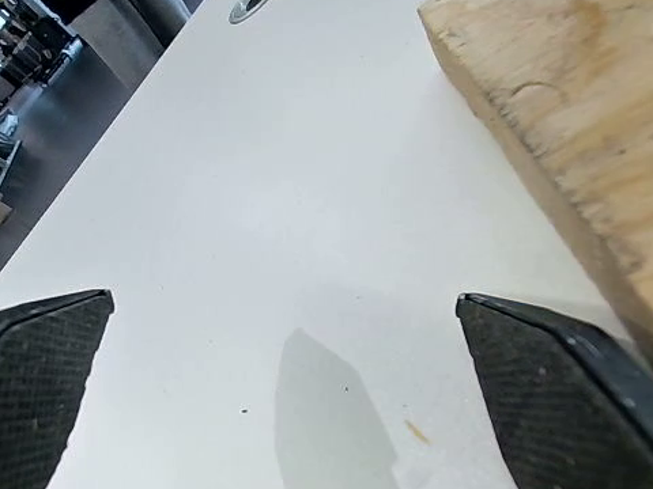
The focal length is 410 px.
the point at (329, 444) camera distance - 96 mm
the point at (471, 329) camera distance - 88 mm
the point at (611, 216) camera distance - 67 mm
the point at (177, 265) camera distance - 179 mm
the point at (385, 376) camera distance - 98 mm
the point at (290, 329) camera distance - 123 mm
